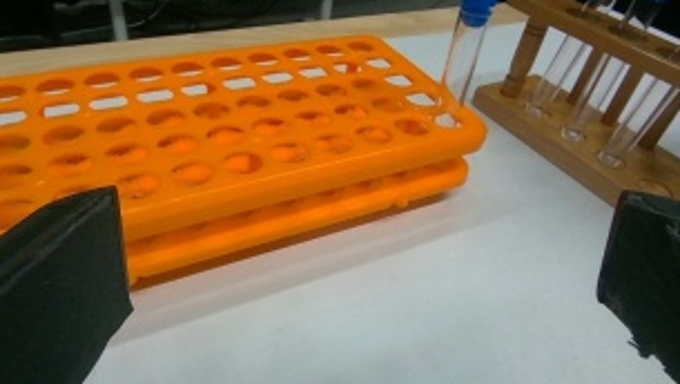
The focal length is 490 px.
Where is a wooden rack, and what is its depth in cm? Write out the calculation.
Position in the image: (656, 170)
Edges: (613, 204), (674, 63)
Size in pixels = √((674 - 613)² + (204 - 63)²) = 154 px
Actual size ≈ 8.5 cm
Depth = focal length · actual size / size in pixels = 490 · 8.5 / 154 = 27.0 cm
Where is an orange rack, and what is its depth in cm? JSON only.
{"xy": [261, 144], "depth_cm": 22.2}
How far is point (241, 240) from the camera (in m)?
0.217
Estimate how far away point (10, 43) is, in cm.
167.6
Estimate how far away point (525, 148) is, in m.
0.329
